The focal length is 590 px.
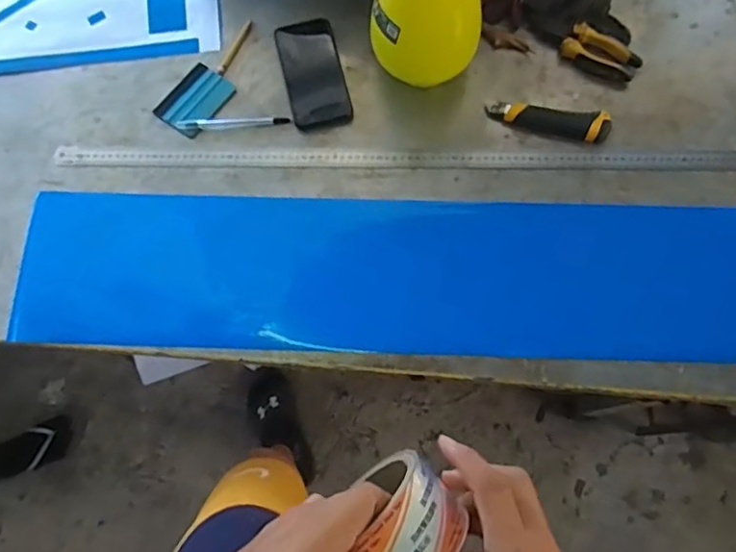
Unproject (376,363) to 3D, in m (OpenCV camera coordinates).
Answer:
(0.010, 0.104, 0.698)

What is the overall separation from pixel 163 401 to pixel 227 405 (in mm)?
154

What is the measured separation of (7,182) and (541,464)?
118.0 cm

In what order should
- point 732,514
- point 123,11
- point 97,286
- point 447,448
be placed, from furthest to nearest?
1. point 732,514
2. point 123,11
3. point 97,286
4. point 447,448

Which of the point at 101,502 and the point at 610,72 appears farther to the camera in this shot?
the point at 101,502

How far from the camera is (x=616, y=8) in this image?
0.834 metres

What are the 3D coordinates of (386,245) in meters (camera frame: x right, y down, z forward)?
(0.026, -0.042, 0.819)

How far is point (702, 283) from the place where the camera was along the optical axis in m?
0.755

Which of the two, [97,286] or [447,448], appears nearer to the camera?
[447,448]

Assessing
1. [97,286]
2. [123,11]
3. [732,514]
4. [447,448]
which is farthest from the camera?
[732,514]

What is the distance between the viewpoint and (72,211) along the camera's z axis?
761 mm

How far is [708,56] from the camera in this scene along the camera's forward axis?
802 millimetres

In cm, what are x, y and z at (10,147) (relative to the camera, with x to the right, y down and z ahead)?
(-47.9, -17.2, 80.4)

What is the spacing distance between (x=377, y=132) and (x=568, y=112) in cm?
25.3

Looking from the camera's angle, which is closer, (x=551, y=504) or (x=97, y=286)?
(x=97, y=286)

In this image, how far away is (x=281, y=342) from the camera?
818mm

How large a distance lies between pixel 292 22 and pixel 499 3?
29.6 cm

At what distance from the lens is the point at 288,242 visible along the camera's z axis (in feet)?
2.609

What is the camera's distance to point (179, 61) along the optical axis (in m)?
0.836

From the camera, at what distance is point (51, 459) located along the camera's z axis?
135.7 centimetres

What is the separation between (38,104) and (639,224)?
823 mm

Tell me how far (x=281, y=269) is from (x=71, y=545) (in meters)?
0.973

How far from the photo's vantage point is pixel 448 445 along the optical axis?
0.385 metres
